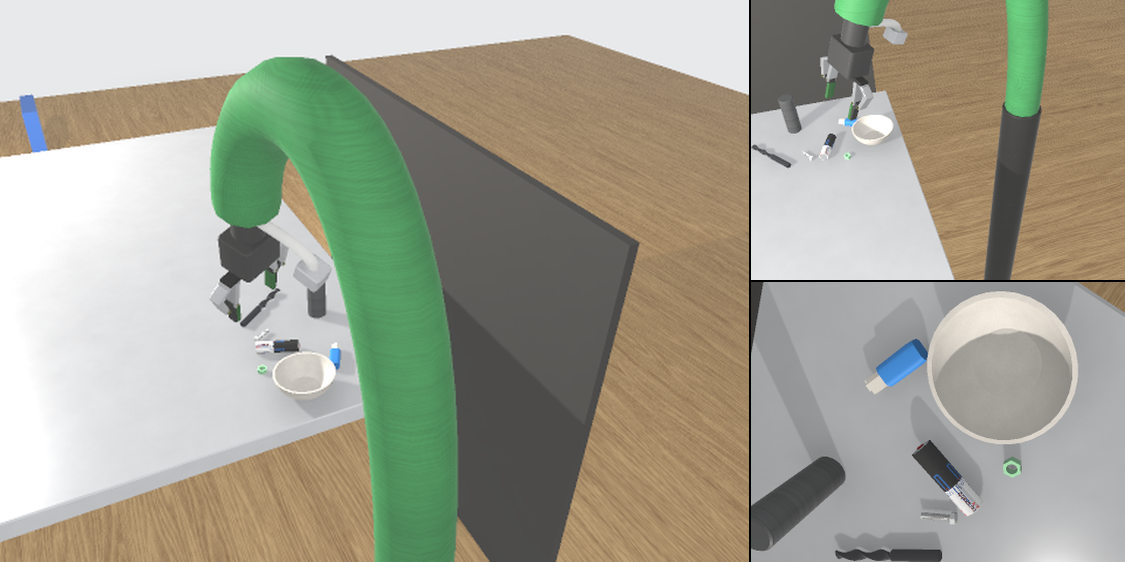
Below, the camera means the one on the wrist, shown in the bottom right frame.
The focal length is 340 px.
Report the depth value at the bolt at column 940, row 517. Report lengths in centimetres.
28.5 centimetres
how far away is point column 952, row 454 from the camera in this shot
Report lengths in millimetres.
266 millimetres
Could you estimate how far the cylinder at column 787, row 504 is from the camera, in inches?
9.9 inches
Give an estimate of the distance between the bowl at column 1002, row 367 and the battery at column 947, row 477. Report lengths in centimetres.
9.1 centimetres
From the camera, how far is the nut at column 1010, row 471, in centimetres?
25.0 centimetres
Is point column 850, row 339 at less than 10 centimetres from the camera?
no
